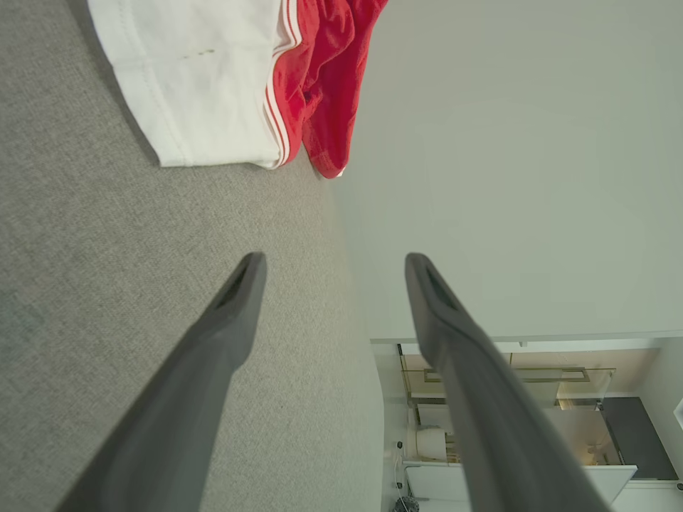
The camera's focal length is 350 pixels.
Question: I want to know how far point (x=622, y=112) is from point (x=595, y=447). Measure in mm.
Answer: 3984 millimetres

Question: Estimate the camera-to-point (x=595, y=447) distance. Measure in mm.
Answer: 3402 millimetres

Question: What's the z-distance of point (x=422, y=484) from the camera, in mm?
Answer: 3111 millimetres

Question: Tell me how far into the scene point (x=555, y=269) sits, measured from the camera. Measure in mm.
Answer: 838 millimetres

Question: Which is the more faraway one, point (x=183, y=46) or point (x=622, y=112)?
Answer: point (x=622, y=112)

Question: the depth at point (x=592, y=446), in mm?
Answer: 3444 millimetres

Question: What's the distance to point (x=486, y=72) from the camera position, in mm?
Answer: 623 millimetres

